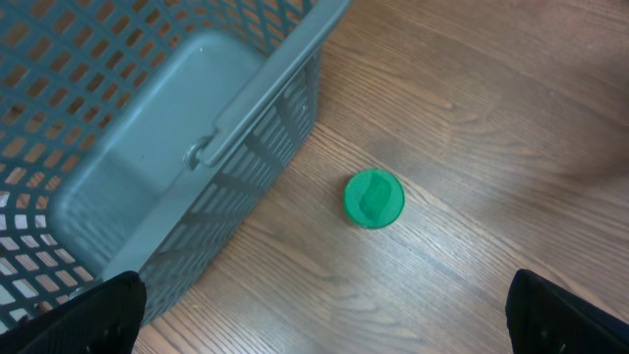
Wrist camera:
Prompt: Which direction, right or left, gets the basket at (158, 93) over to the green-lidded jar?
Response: Right.

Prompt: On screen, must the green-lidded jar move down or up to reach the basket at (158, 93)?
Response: Up.

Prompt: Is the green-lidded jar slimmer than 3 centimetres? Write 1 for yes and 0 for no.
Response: 0

